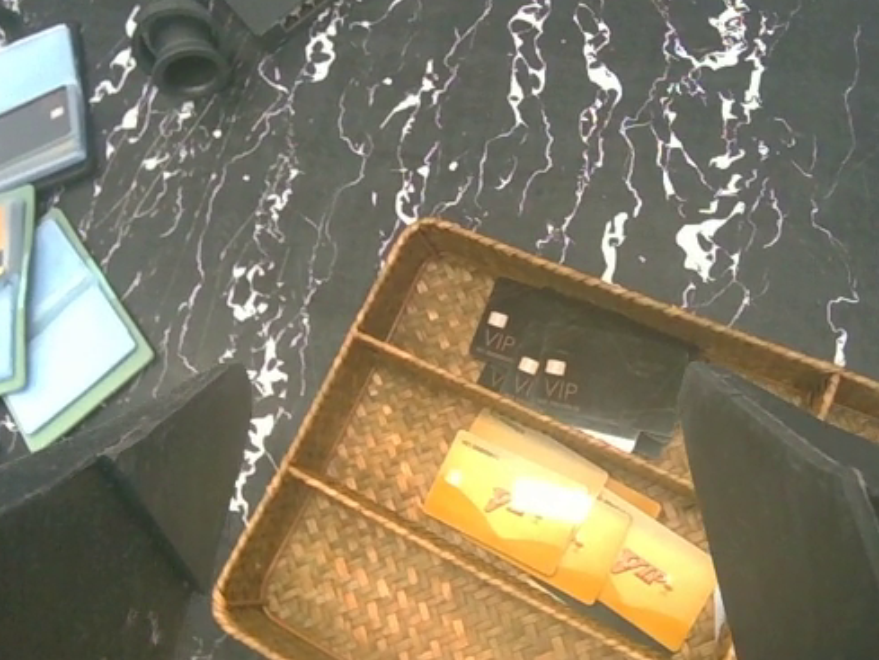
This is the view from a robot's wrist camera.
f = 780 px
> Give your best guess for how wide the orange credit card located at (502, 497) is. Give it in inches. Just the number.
2.1
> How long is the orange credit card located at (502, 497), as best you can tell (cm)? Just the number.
8.6
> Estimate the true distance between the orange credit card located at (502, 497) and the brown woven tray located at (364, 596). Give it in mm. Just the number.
100
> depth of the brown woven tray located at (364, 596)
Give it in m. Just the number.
0.456
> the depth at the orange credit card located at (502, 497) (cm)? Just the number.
45.7
